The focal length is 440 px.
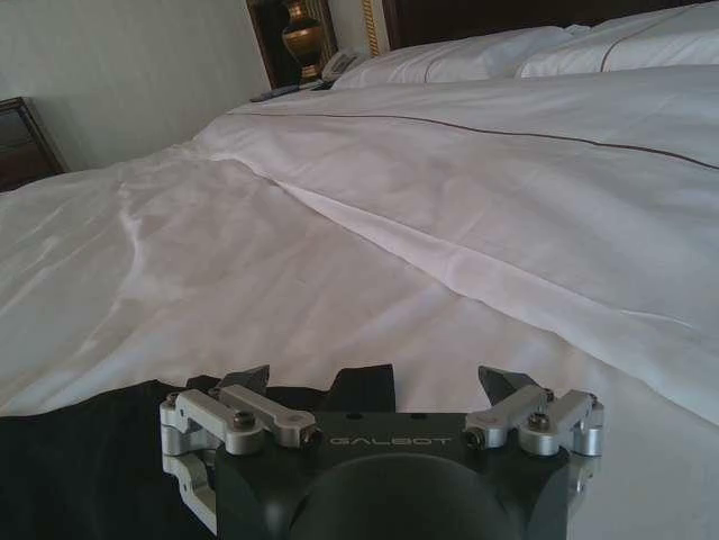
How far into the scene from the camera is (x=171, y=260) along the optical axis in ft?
1.732

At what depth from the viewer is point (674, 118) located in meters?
0.389

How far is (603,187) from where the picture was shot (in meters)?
0.328

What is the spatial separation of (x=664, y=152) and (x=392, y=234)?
9.03 inches

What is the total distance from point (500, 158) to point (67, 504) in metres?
0.430

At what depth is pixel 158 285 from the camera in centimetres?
48.7

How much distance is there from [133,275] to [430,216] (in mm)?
364

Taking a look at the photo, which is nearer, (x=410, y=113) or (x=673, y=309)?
(x=673, y=309)

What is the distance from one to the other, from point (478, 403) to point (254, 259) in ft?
1.010

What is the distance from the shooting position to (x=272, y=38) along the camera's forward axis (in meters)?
3.162

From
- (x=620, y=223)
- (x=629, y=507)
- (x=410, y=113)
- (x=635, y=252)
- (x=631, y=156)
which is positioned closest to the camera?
(x=629, y=507)

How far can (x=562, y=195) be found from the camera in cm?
33.7

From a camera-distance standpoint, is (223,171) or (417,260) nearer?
(417,260)

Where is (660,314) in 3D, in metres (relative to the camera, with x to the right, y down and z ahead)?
(0.162, 0.022, 0.232)

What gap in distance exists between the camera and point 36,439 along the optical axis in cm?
30.5

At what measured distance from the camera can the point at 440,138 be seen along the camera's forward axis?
0.527m

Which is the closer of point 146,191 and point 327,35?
point 146,191

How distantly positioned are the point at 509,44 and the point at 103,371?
4.043 ft

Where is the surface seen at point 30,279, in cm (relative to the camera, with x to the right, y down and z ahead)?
(-42.2, 0.8, 56.8)

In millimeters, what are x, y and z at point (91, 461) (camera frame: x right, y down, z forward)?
(-165, 118, 274)

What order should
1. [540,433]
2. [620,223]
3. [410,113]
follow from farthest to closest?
1. [410,113]
2. [620,223]
3. [540,433]

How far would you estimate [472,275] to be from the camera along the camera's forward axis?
1.068ft

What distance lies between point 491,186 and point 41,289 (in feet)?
1.739
